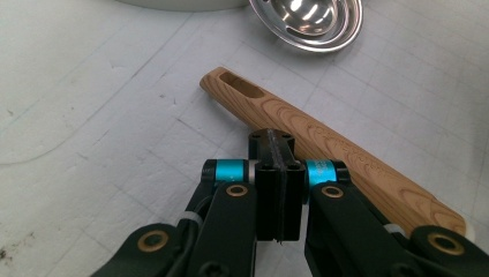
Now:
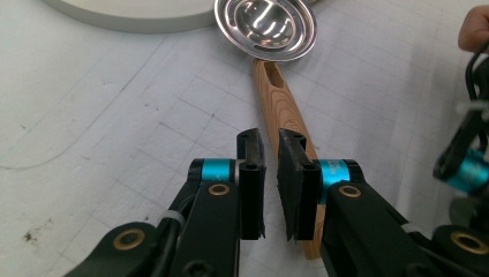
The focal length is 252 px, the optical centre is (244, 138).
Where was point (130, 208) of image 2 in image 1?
[134, 225]
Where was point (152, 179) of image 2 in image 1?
[163, 190]
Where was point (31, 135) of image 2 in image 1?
[19, 123]
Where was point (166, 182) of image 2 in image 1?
[180, 195]
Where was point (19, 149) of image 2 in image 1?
[2, 140]
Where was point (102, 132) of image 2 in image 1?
[105, 125]
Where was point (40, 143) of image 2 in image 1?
[30, 134]
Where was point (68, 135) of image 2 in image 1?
[64, 127]
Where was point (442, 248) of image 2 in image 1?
on the gripper
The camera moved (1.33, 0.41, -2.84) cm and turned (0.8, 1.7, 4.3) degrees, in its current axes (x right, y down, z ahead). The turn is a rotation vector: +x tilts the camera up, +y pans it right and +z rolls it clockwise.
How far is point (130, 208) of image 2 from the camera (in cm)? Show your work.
Same point in image 1: (134, 225)
Lens distortion: small
With the camera's turn undone = (134, 225) rotated by (-0.8, -1.7, -4.3) degrees = (132, 239)
Disparity in y = 239 − 208 = 31 px
Pixels from centre = 239 − 138 = 101 px
Depth = (focal length × move down − pixels from centre × move ahead) / disparity = (252 × 0.41 − 101 × (-2.84)) / 31 = (103.32 − (-286.84)) / 31 = 390.16 / 31 = 12.6 cm
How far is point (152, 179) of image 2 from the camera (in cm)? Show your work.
Same point in image 1: (163, 190)
Lens distortion: small
With the camera's turn undone = (163, 190) rotated by (-0.8, -1.7, -4.3) degrees = (159, 201)
Disparity in y = 201 − 179 = 22 px
Pixels from centre = 201 − 138 = 63 px
Depth = (focal length × move down − pixels from centre × move ahead) / disparity = (252 × 0.41 − 63 × (-2.84)) / 22 = (103.32 − (-178.92)) / 22 = 282.24 / 22 = 12.8 cm
